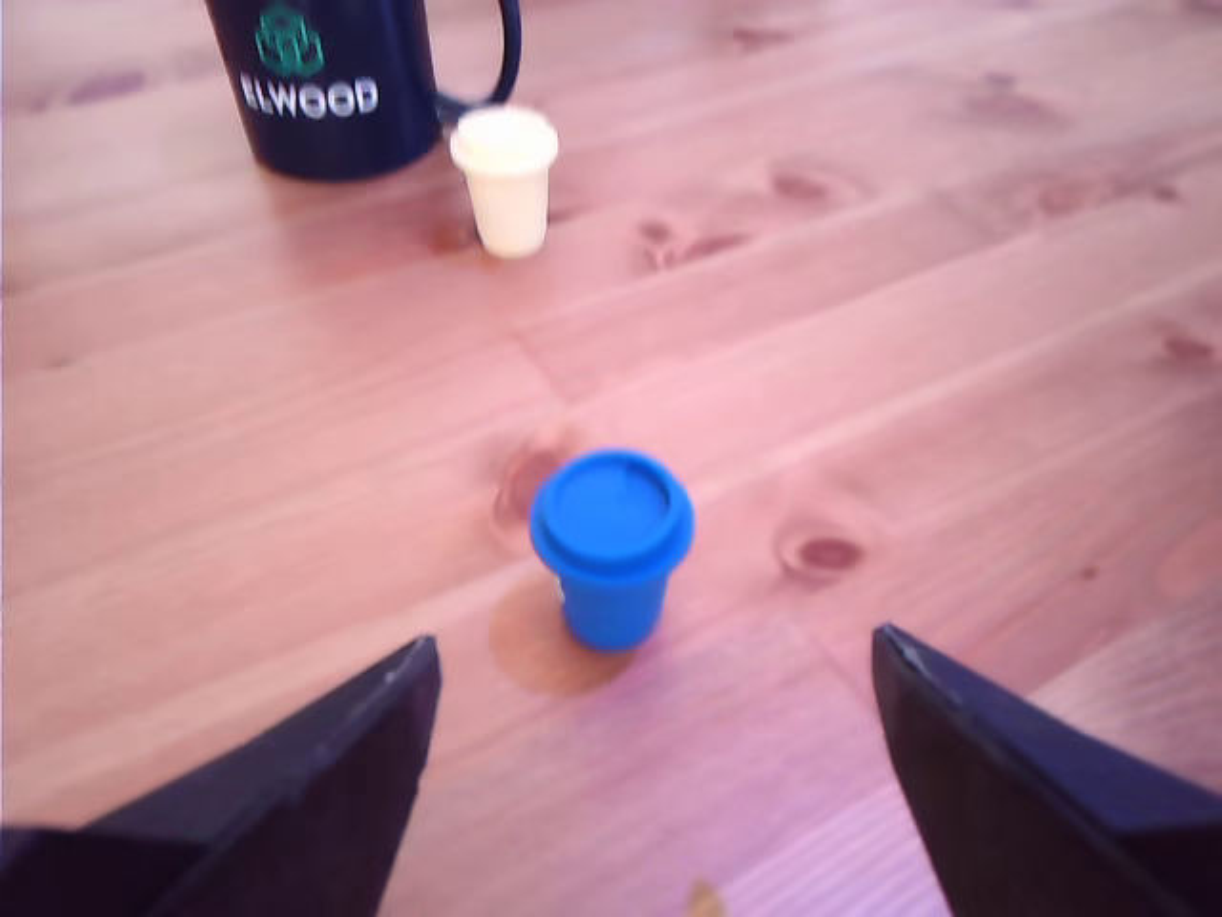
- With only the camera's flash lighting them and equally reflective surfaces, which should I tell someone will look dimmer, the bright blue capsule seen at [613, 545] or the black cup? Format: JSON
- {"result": "the black cup"}
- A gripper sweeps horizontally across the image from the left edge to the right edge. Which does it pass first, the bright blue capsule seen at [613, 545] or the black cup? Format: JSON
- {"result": "the black cup"}
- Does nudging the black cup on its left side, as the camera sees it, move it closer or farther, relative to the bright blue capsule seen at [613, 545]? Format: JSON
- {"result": "closer"}
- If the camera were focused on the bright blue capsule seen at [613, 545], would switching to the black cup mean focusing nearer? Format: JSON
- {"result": "no"}
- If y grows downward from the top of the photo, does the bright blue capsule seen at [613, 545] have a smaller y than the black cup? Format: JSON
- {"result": "no"}
